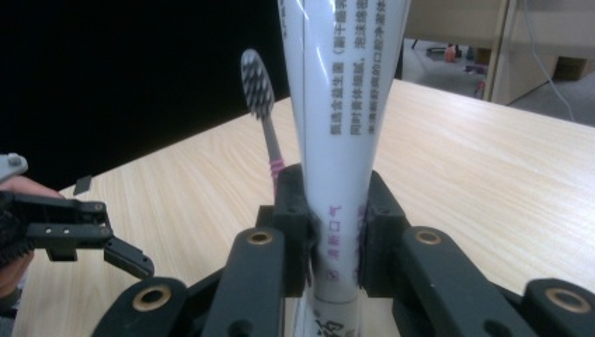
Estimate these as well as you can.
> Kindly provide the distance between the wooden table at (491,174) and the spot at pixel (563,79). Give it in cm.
around 210.1 cm
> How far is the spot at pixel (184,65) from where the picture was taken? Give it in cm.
around 59.1 cm
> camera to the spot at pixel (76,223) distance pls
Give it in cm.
around 22.3 cm
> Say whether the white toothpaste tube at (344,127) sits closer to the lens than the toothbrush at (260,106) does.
yes
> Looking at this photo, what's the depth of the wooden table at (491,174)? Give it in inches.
around 12.4 in
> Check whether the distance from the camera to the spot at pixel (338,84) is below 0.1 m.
yes
